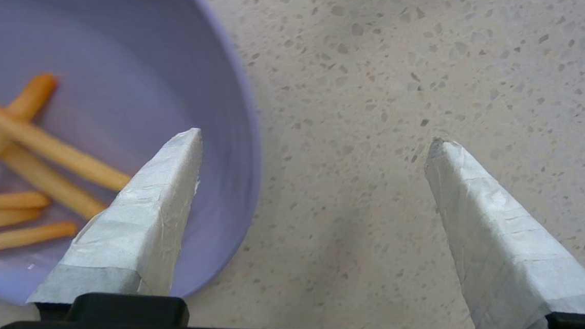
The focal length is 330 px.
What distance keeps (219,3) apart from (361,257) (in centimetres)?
14.6

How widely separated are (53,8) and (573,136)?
9.10 inches

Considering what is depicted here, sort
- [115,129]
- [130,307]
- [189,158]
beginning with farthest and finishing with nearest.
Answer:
[115,129]
[189,158]
[130,307]

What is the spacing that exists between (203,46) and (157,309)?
107 millimetres

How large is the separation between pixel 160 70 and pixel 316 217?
0.10 meters

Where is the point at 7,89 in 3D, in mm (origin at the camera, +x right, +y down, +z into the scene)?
(-129, -34, 145)

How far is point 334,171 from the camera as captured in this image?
0.16 metres

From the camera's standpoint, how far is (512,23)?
0.13 metres

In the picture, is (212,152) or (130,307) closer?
(130,307)

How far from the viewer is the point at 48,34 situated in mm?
136

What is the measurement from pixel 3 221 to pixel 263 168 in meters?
0.14

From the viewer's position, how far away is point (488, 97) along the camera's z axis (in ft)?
0.47

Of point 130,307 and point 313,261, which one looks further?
point 313,261

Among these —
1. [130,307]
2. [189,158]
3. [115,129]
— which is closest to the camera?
[130,307]

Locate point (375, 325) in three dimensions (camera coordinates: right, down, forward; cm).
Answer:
(5.2, 10.3, 21.1)

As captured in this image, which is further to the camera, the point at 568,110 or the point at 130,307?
the point at 568,110

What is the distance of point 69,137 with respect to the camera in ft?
0.51

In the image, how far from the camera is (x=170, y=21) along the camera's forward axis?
0.13 m

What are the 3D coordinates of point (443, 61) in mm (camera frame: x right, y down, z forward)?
(63, -43, 138)

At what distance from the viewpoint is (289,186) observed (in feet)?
0.55

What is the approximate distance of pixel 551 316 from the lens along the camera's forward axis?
2.61 inches

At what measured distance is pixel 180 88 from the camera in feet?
0.48

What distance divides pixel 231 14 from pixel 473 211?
0.11 metres
